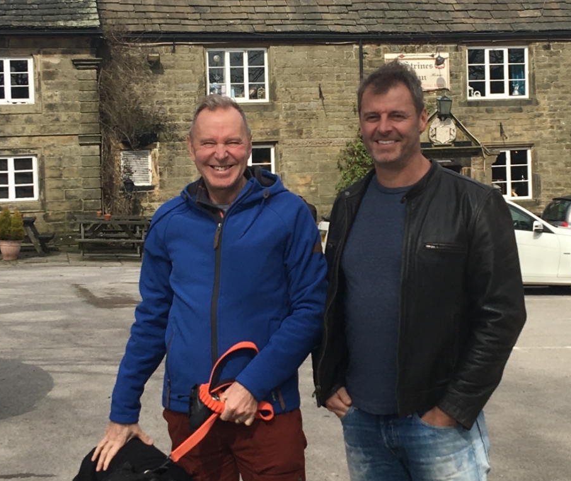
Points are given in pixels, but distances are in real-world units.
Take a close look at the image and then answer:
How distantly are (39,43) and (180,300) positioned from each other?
28729mm

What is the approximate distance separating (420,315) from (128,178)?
2886 cm

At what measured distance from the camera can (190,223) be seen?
373cm

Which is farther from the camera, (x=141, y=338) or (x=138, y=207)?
(x=138, y=207)

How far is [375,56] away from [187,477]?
29.4 m

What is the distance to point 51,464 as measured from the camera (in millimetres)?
7177

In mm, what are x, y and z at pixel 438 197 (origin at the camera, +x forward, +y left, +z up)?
(3353, -426, 118)

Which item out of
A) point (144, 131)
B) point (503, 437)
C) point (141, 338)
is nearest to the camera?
point (141, 338)

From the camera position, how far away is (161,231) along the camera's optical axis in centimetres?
380

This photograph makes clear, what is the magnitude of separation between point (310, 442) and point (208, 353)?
428cm

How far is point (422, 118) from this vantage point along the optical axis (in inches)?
139

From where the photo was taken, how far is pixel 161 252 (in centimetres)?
381

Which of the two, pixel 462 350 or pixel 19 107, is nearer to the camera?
pixel 462 350

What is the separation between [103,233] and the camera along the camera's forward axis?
3047 centimetres

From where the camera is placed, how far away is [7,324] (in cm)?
1460

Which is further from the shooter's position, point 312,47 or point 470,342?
point 312,47

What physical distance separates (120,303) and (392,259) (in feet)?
46.5

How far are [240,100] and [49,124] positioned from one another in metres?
4.91

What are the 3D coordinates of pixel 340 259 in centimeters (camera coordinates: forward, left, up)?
(351, -16, -6)

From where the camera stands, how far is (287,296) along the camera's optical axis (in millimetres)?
3723

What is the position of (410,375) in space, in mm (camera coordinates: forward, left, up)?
(3286, -344, -371)

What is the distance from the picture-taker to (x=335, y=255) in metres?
3.55

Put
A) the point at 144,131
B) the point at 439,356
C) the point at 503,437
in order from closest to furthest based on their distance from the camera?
the point at 439,356, the point at 503,437, the point at 144,131
